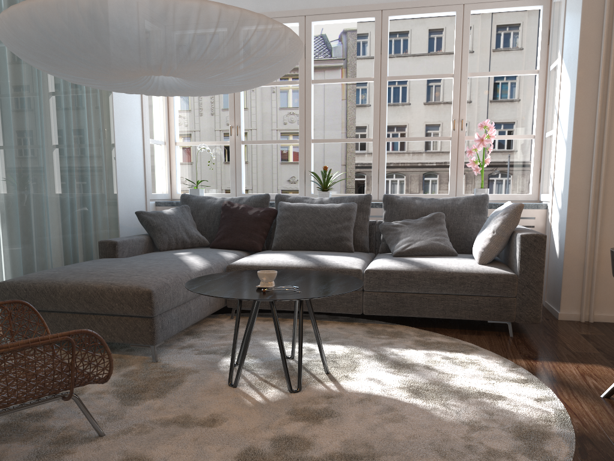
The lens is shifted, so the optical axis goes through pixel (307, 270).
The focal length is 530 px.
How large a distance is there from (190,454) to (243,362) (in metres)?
0.64

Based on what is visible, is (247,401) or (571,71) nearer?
(247,401)

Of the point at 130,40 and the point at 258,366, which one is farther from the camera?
the point at 258,366

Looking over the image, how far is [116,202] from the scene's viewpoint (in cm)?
440

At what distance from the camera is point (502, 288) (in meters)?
3.28

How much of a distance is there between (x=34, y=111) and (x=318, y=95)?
5893 centimetres

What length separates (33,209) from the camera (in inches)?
137

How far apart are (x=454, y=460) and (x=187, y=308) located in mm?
1857

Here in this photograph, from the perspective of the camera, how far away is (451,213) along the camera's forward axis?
411 cm

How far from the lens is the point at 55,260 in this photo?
3.70 m

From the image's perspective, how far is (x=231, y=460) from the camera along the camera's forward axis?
1.78 m

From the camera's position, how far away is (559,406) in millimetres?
2230

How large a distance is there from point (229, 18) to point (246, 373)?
1601 mm

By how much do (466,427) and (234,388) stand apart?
102cm

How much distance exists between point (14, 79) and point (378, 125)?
2.88m

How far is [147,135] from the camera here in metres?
4.84

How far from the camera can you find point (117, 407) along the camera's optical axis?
7.22ft

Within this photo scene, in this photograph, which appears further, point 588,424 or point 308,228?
point 308,228

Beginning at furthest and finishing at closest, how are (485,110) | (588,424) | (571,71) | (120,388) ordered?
(485,110), (571,71), (120,388), (588,424)

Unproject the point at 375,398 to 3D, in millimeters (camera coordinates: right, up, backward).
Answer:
(295, -557, -2302)

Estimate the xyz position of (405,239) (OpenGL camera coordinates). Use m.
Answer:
(0.72, 0.23, -3.91)

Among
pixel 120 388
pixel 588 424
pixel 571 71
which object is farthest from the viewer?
pixel 571 71

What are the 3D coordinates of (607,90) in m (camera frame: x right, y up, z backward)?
(1.99, 1.19, -3.52)
